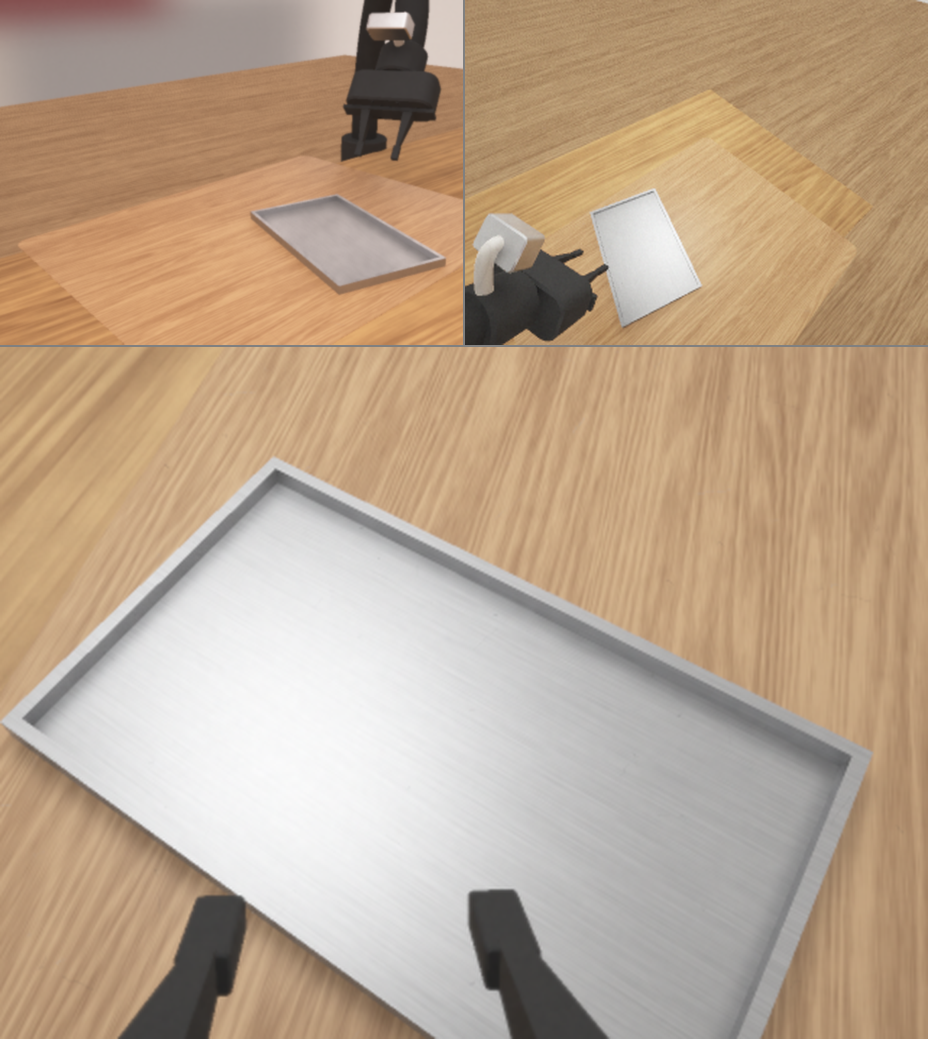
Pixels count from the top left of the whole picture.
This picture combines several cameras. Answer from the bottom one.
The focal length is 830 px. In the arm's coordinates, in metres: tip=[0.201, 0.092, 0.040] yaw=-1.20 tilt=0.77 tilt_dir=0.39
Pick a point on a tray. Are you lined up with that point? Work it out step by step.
Tray: pixel (447, 769)
Going straight down, the gripper lands at: (366, 1003)
Offset right in the image ≈ 0.028 m
Offset up in the image ≈ 0.070 m
Image right, in the arm's axes = (cos(yaw), sin(yaw)) = (cos(-1.20), sin(-1.20)) = (0.362, -0.932)
Image up, in the arm's axes = (-sin(yaw), cos(yaw)) = (0.932, 0.362)
Move = offset right * image right + offset up * image up = 0.028 * (0.362, -0.932) + 0.070 * (0.932, 0.362) = (0.075, -0.001) m
Target = tip + move = (0.201, 0.092) + (0.075, -0.001) = (0.276, 0.091) m
Distance to move = sqrt(0.075^2 + (-0.001)^2) = 0.075 m
Lined up (within 0.02 m)? 0.075 >= 0.02, so no
